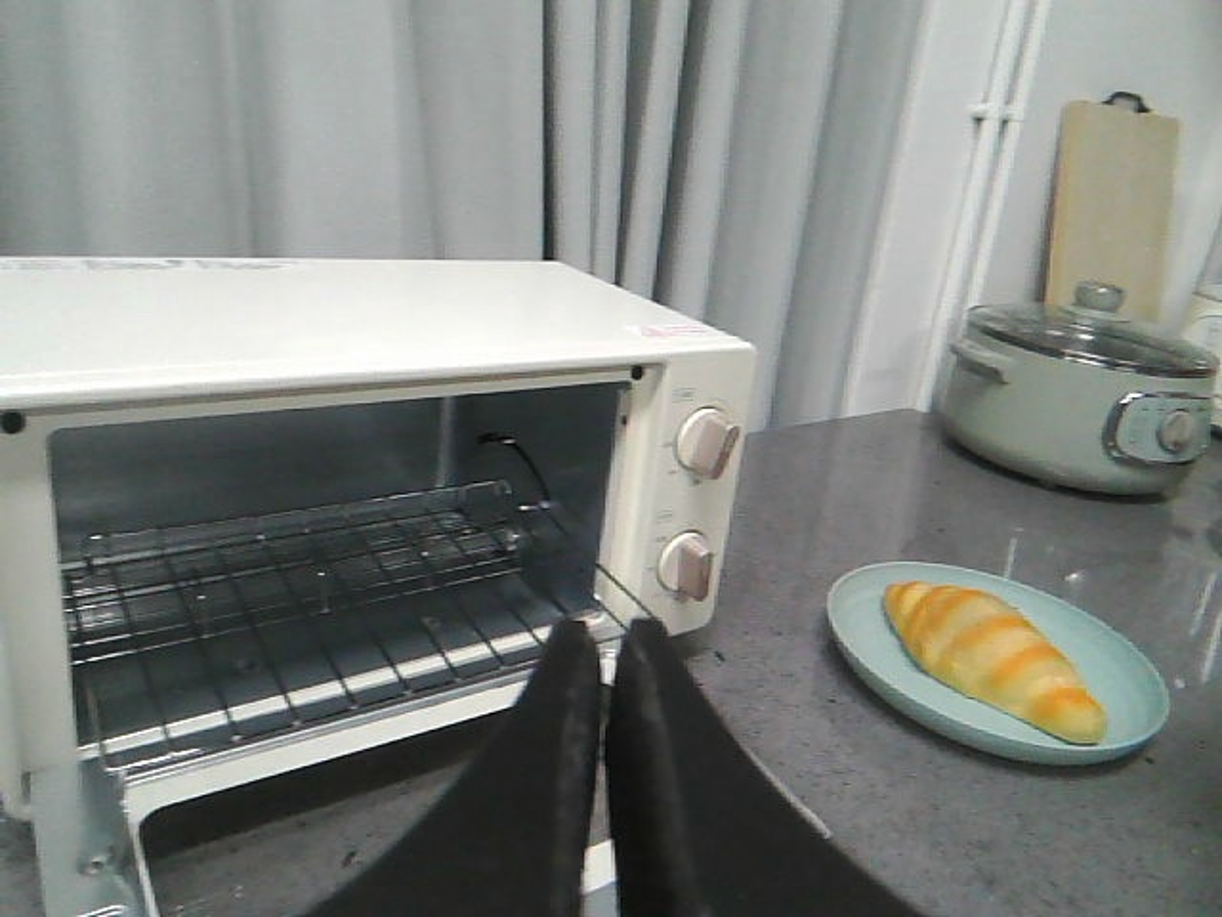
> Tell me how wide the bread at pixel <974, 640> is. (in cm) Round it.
6 centimetres
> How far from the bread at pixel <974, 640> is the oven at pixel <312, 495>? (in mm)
428 millimetres
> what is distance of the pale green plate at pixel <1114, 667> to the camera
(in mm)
613 millimetres
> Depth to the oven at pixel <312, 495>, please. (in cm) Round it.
62 centimetres
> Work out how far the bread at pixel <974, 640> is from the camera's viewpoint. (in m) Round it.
0.57 metres
